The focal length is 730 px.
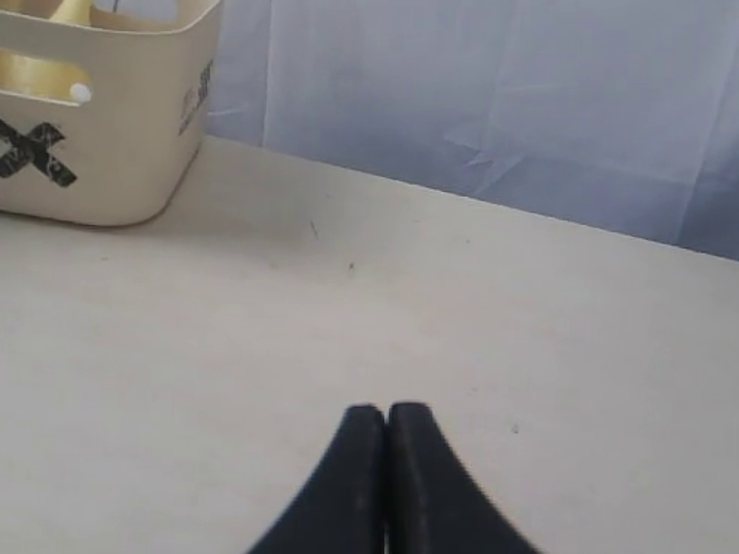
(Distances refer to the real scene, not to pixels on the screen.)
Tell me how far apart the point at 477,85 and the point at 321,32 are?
0.171 metres

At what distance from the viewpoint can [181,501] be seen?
33.9cm

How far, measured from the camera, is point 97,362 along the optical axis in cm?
40.7

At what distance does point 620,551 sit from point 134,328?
0.289 m

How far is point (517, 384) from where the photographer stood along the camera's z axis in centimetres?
45.0

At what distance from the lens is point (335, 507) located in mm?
85

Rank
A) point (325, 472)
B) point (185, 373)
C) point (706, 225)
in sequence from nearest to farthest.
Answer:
1. point (325, 472)
2. point (185, 373)
3. point (706, 225)

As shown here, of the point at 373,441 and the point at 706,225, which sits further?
the point at 706,225

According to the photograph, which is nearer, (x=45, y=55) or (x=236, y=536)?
(x=236, y=536)

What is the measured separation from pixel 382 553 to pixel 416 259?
47.1 cm

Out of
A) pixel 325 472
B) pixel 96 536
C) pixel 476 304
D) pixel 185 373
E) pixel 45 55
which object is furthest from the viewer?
pixel 476 304

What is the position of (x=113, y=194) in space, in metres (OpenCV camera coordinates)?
(-0.174, -0.057, 0.507)

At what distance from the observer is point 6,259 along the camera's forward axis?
472 millimetres

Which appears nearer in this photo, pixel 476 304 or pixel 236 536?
pixel 236 536

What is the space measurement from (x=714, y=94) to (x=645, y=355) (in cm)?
34.7

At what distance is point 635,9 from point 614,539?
1.705 ft

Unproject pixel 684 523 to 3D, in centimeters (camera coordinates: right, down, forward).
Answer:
(16.1, 12.6, 37.8)

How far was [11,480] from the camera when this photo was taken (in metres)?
0.335

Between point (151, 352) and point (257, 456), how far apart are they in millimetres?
98

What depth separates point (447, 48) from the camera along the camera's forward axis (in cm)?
74.0

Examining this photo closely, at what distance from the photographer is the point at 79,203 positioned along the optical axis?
19.93 inches

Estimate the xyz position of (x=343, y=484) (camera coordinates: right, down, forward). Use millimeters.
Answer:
(-3, 25, 90)

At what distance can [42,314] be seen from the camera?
43.3cm
